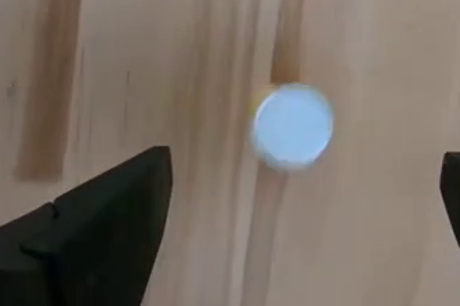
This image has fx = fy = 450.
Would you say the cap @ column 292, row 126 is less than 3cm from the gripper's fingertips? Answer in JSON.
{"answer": false}
